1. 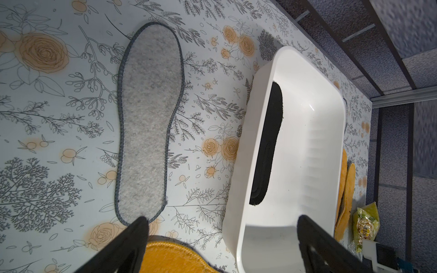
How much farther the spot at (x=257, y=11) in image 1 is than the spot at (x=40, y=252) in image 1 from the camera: 16 centimetres.
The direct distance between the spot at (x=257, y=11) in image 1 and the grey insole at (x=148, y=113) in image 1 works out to 30 centimetres.
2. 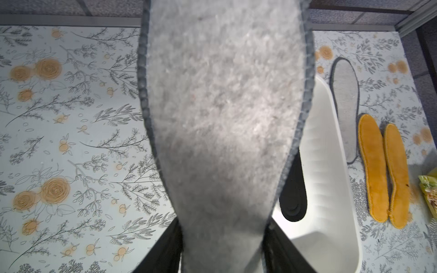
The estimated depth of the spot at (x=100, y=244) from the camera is 25 centimetres.
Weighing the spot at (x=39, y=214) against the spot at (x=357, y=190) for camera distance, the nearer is the spot at (x=39, y=214).
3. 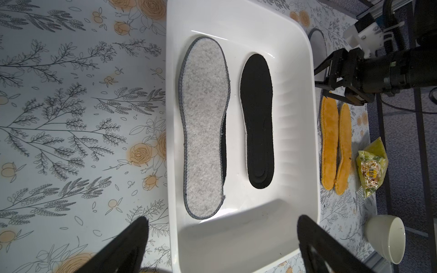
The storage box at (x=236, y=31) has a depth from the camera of 26 centimetres.
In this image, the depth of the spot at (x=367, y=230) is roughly 45 centimetres.
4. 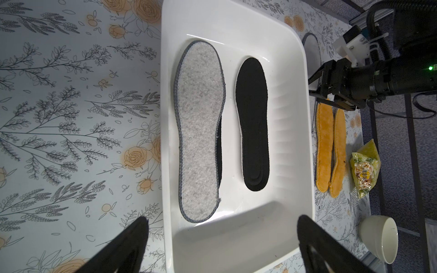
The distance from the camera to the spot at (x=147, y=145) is 22 centimetres.
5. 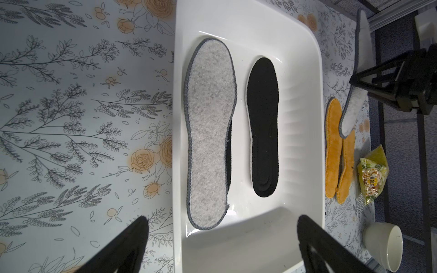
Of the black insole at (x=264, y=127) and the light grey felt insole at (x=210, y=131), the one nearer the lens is the light grey felt insole.
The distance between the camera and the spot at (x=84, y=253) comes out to 17 centimetres.
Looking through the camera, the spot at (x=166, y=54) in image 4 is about 16 centimetres away.
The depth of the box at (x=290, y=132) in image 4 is 30 centimetres.
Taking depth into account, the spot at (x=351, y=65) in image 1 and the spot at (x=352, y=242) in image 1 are 56 centimetres apart.
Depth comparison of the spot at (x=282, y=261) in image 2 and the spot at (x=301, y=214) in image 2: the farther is the spot at (x=301, y=214) in image 2.
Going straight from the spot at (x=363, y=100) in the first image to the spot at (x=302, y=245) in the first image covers 72 centimetres.
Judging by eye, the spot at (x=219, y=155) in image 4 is 24 centimetres from the camera.
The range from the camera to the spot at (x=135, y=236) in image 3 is 8 centimetres.
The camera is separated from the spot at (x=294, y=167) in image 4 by 29 centimetres.
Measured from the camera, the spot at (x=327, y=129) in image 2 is 30 centimetres away.
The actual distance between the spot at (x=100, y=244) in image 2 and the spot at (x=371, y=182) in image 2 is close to 57 centimetres.
